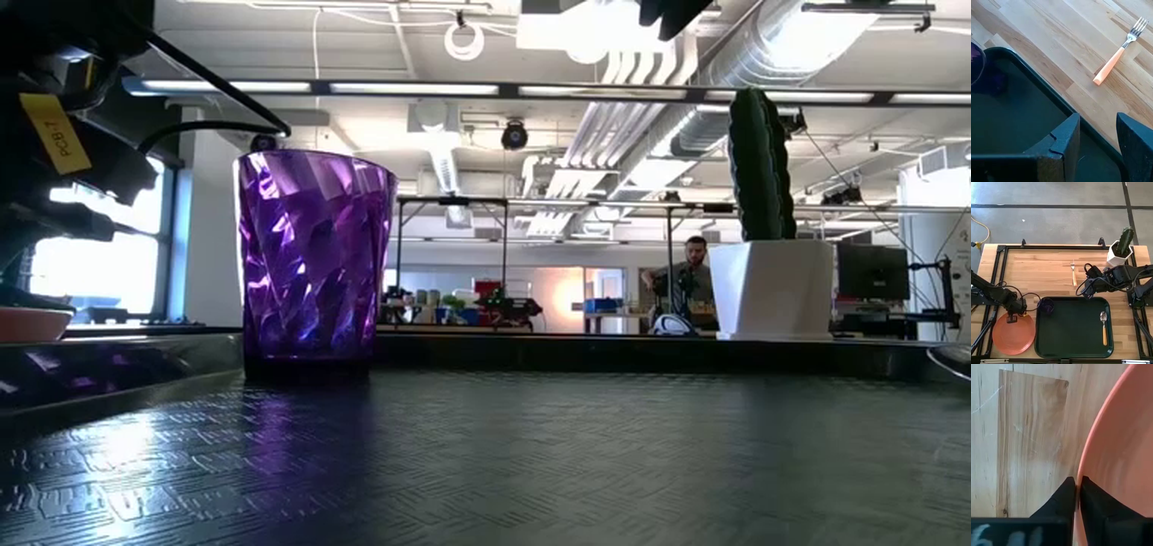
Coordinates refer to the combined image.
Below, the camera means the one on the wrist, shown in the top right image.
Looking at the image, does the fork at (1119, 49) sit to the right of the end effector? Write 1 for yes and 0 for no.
1
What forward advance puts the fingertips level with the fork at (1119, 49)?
0.309 metres
